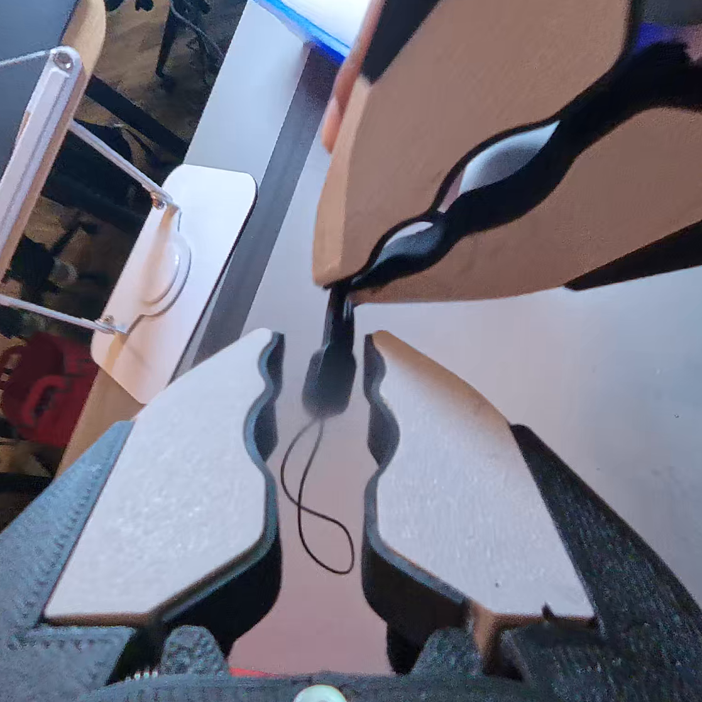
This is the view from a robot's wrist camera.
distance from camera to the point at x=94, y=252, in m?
2.289
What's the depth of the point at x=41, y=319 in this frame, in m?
2.112
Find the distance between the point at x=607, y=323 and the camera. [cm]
24.4
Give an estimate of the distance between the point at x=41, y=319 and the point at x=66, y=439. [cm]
76.2
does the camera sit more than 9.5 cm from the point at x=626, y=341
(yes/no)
Yes
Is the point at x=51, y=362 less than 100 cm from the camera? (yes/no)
No
